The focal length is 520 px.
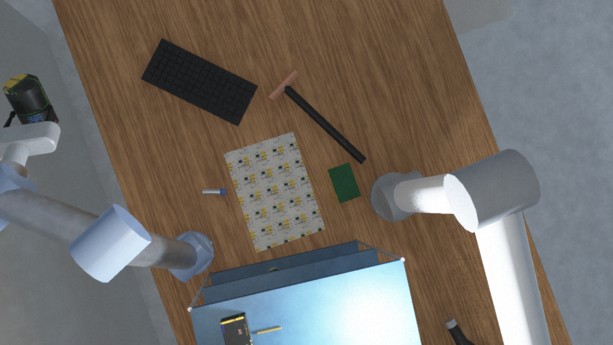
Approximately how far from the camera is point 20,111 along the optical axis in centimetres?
117.7

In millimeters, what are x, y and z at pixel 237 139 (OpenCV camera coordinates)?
(-197, -95, 1495)

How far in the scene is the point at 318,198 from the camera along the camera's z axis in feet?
4.954

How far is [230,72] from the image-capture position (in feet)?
4.885

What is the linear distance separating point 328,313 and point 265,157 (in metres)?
0.598

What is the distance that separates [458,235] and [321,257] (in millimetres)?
415

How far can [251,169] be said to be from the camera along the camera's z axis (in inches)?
58.83

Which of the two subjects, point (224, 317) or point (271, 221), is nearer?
point (224, 317)

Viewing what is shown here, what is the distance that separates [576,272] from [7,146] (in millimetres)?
2492

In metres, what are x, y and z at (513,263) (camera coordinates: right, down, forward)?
(0.354, 0.156, 0.892)

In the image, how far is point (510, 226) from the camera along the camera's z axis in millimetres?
869

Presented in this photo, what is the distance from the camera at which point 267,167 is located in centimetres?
149.9

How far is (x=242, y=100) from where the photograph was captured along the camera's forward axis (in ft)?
4.870

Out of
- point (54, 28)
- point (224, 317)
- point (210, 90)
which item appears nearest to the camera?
point (224, 317)

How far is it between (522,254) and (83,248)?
0.732 meters

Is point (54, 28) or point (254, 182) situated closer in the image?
point (254, 182)

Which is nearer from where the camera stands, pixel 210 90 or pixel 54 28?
pixel 210 90

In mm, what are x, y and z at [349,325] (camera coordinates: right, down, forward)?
(84, 300, 1024)

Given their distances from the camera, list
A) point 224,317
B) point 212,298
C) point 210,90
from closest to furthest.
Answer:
point 224,317 → point 212,298 → point 210,90

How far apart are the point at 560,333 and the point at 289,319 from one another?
0.986 metres

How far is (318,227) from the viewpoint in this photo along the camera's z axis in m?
1.506

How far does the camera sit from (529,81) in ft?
8.448

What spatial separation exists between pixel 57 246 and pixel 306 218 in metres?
0.782
